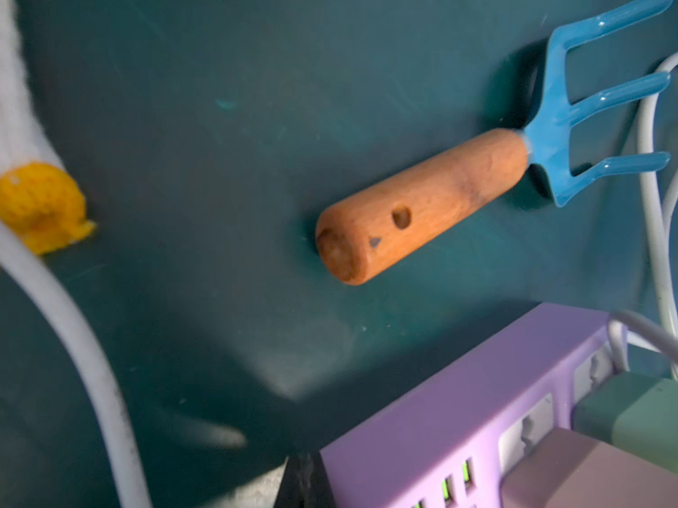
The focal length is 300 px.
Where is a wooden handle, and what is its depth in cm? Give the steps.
Location: (386, 221)
Edges: (405, 170), (442, 231)
Span in pixels = √((442 - 405)² + (231 - 170)²) = 71 px
True span ≈ 2.0 cm
Depth = focal length × true span / span in pixels = 300 × 2.0 / 71 = 8.5 cm
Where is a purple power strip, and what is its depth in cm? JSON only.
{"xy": [391, 462], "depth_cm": 9.0}
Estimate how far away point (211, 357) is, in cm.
8.6
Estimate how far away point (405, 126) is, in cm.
10.5
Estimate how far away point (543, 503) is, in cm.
9.0
